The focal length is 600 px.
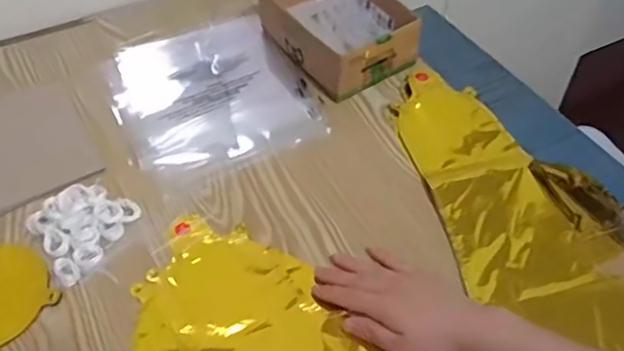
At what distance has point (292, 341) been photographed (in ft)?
1.730

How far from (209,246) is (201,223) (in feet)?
0.106

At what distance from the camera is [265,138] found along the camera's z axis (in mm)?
687

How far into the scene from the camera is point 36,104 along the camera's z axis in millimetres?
724

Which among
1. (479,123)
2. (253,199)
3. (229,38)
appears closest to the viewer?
(253,199)

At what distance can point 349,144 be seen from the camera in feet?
2.243

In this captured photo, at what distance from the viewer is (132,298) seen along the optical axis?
557 mm

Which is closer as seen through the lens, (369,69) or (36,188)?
(36,188)

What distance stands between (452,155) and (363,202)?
0.119 metres

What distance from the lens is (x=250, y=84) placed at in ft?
2.435

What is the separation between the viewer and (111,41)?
0.798 metres

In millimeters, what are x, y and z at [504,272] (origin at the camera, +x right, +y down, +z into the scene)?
(182, 91, 572)

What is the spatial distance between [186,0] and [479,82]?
1.461 feet

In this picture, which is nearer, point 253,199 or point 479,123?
point 253,199

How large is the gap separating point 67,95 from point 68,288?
0.910 ft

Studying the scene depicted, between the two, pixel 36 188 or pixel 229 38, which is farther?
pixel 229 38

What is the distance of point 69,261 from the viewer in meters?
0.574

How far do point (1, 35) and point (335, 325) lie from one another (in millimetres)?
614

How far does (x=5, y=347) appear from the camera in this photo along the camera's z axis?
1.732 feet

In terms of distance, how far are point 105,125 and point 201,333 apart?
30.1 cm

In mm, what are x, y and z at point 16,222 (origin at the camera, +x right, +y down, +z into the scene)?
(-300, 48, 614)

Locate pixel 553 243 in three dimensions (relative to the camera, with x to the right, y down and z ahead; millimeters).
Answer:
(232, 66, 581)

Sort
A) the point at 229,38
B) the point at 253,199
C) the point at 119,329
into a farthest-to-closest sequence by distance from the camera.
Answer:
the point at 229,38 → the point at 253,199 → the point at 119,329
